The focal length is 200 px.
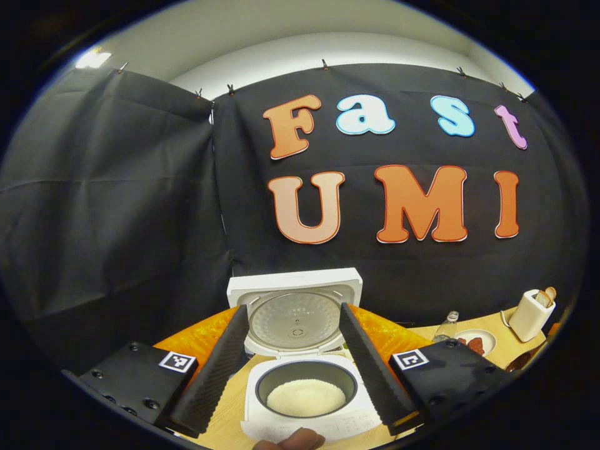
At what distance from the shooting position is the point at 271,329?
346 millimetres

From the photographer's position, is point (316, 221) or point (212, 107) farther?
point (212, 107)

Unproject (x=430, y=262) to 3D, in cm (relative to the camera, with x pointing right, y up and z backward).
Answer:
(49.4, -15.5, -62.5)

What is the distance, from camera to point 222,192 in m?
0.989

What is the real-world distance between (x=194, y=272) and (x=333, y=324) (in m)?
0.659

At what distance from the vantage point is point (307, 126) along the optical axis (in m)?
0.774

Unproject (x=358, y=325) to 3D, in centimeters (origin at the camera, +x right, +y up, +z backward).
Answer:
(3.9, -7.3, -11.1)

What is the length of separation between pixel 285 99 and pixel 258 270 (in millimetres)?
999

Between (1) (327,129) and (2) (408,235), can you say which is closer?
(2) (408,235)

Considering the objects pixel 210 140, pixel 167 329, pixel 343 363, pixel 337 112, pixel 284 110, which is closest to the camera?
pixel 343 363

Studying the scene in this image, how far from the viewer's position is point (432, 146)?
579mm

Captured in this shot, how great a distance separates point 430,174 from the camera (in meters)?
0.598

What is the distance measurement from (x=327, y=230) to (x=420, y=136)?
0.577 metres

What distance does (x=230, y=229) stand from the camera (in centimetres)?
99.9

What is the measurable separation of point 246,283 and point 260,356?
1.501 ft

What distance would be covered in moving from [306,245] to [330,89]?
32.16 inches

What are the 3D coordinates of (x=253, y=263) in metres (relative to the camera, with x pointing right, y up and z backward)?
(-0.238, -0.224, -0.988)

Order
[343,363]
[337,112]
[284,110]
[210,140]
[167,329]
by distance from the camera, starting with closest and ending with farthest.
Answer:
1. [343,363]
2. [167,329]
3. [337,112]
4. [284,110]
5. [210,140]

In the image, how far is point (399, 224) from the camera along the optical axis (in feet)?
2.175

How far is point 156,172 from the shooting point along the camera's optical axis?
615 mm

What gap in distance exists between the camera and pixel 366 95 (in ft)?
2.138

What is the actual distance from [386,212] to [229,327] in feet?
2.257

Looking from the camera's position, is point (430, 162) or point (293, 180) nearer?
point (430, 162)
